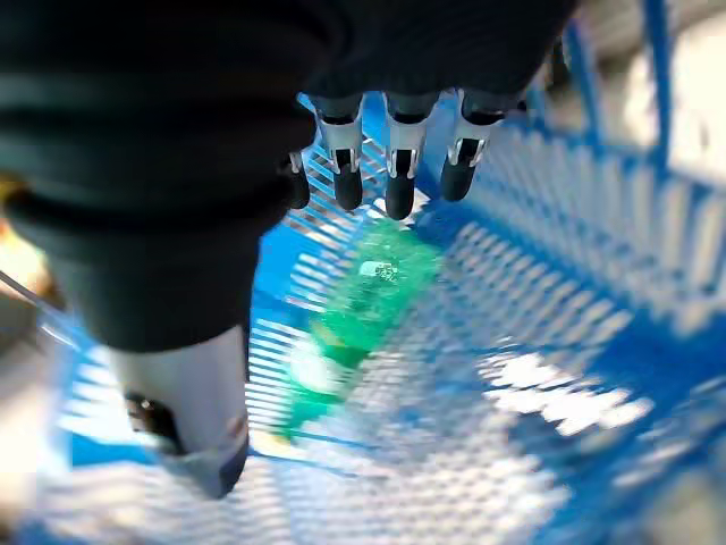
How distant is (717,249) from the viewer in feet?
0.489

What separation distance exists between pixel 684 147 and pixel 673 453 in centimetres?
13.6

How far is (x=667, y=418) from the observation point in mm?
172

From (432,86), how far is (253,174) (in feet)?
0.171

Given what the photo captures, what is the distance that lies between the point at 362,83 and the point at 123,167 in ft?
0.174

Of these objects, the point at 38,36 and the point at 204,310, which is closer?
the point at 38,36

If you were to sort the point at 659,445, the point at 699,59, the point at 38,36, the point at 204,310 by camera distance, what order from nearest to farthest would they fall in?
the point at 38,36 < the point at 204,310 < the point at 699,59 < the point at 659,445

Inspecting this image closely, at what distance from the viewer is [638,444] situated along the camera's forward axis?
175 millimetres

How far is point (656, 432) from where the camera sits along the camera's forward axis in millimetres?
173

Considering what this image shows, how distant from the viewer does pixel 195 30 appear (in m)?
0.042

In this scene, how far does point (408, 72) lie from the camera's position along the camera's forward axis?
0.073m

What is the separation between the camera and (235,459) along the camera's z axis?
0.280 feet

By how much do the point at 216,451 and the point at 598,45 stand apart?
0.193 m

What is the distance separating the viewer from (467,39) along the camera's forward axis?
67 millimetres

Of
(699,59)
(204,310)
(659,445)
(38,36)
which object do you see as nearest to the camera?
(38,36)

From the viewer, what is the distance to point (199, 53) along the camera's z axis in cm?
4.3

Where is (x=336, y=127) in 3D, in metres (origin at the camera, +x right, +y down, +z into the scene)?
(-0.004, -0.066, 0.145)

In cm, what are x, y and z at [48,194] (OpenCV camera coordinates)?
(-4.0, -1.3, 4.8)

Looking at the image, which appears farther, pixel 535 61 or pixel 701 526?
pixel 701 526

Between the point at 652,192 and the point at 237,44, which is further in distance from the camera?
the point at 652,192

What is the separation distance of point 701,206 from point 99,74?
200mm

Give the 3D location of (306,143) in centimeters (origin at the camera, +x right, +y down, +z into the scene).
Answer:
(-0.7, -2.6, 6.3)

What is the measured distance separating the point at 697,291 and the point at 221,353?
0.695 ft
